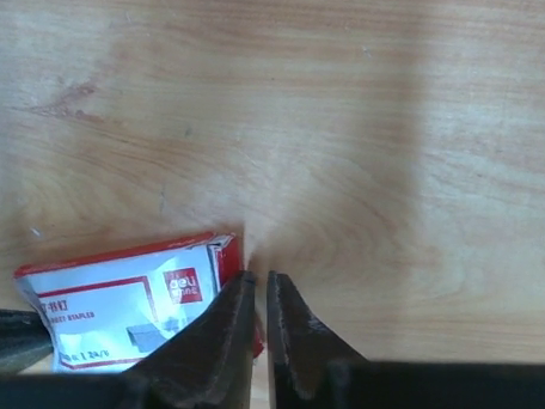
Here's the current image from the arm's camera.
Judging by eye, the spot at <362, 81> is 13.2 cm from the camera.
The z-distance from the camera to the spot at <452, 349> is 14.6 cm.
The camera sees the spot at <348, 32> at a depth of 13.0 cm.
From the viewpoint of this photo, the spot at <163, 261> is 14.3 cm away.
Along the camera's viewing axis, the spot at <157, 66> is 14.2 cm out.
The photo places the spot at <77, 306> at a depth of 15.2 cm.
